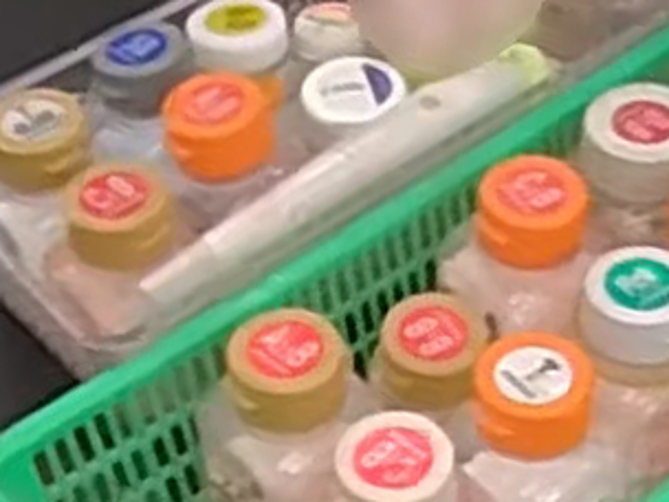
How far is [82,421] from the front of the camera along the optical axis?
1.336 feet

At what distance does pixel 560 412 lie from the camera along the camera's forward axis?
379 millimetres

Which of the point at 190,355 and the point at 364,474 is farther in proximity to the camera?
the point at 190,355

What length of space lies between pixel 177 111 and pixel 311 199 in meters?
0.05

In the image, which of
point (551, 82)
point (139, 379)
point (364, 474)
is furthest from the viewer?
point (551, 82)

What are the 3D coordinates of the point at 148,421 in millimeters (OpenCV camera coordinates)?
(-50, 46, 422)

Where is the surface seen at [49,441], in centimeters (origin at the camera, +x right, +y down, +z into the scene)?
(-7.3, 4.9, 40.2)

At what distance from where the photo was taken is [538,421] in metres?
0.38

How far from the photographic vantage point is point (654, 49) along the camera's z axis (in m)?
0.49

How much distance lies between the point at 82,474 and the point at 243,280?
0.07 meters

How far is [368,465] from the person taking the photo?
369 millimetres

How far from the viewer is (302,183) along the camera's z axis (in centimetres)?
44.9

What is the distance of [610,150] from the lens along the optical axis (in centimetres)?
44.4

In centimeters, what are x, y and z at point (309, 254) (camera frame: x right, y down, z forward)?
(-0.7, 0.1, 44.4)

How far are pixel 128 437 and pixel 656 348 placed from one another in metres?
0.14

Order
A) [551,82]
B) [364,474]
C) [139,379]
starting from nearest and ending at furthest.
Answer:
[364,474] < [139,379] < [551,82]

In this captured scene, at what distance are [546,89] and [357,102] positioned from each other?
0.06m

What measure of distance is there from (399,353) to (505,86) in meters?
0.10

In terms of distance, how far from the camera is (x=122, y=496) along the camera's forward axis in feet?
1.39

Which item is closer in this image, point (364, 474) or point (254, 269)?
point (364, 474)

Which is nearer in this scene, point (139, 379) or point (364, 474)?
point (364, 474)

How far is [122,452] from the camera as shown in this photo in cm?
42.0
